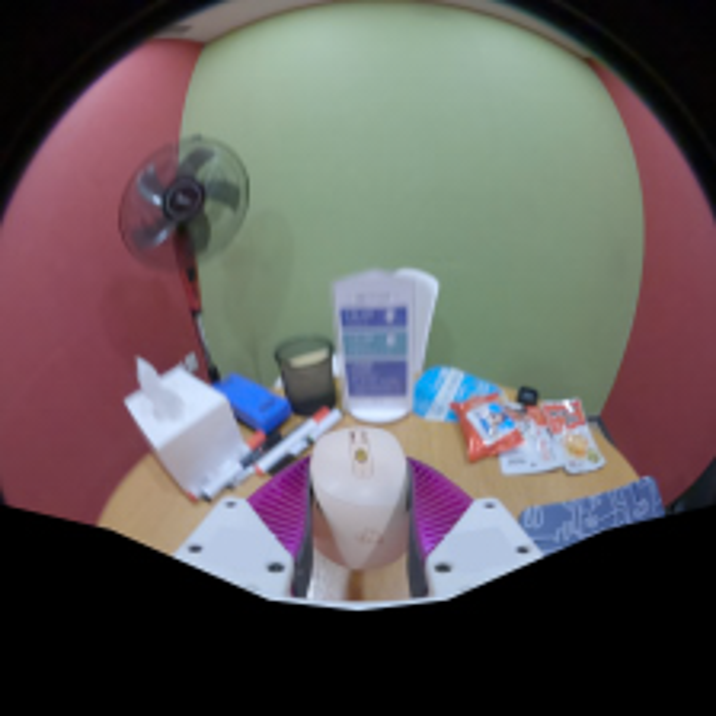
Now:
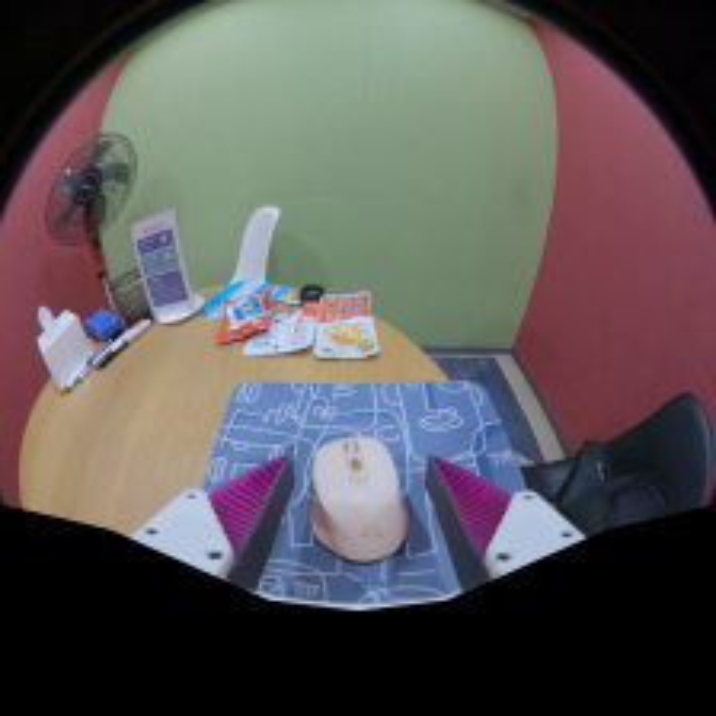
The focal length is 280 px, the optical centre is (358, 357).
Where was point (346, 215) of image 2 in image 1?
[477, 287]
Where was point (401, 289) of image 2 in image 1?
[517, 363]
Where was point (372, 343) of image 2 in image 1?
[596, 454]
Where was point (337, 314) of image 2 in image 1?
[563, 424]
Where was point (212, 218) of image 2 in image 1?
[332, 272]
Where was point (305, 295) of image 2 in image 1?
[522, 398]
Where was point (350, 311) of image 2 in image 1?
[572, 421]
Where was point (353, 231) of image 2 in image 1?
[481, 304]
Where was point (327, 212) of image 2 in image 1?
[458, 282]
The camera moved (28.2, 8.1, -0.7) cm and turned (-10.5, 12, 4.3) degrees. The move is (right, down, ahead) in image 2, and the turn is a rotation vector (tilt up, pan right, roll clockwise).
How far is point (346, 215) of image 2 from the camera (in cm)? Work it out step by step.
In image 1: (477, 287)
Lens distortion: too large to triangulate
Depth by eye ≈ 106.2 cm
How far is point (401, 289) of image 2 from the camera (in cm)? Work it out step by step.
In image 1: (517, 363)
Lens distortion: too large to triangulate
Depth by eye ≈ 129.7 cm
